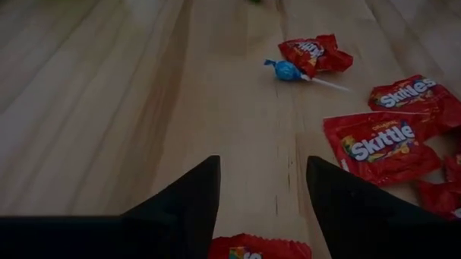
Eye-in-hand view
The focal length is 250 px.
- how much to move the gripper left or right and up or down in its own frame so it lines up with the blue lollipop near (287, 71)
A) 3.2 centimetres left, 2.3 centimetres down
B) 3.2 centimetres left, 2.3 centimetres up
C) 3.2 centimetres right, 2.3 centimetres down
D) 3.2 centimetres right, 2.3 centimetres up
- D
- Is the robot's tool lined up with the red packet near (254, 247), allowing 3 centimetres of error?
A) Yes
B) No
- B
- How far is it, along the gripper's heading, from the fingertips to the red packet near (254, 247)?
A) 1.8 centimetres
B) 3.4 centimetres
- A
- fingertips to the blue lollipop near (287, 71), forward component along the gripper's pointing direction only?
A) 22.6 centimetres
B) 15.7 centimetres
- B
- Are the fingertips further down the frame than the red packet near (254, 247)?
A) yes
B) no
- B
